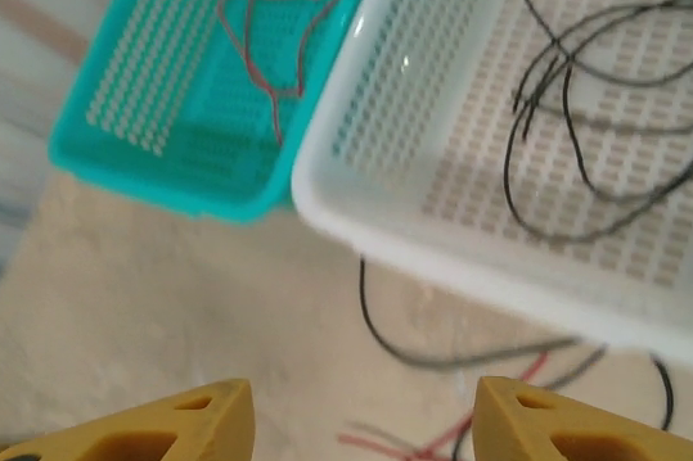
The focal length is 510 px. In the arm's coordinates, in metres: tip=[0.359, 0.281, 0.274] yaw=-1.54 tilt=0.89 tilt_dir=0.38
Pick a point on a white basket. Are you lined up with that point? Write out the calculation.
White basket: at (399, 165)
Spot straight below the gripper: (529, 404)
Offset right in the image ≈ -0.070 m
Offset up in the image ≈ 0.165 m
Image right, in the arm's axes = (cos(yaw), sin(yaw)) = (cos(-1.54), sin(-1.54)) = (0.031, -1.000)
Image up, in the arm's axes = (-sin(yaw), cos(yaw)) = (1.000, 0.031)
Move = offset right * image right + offset up * image up = -0.070 * (0.031, -1.000) + 0.165 * (1.000, 0.031) = (0.163, 0.075) m
Target = tip + move = (0.359, 0.281) + (0.163, 0.075) = (0.522, 0.356) m
Distance to move = sqrt(0.163^2 + 0.075^2) = 0.179 m
Lined up (within 0.02 m)? 0.179 >= 0.02, so no
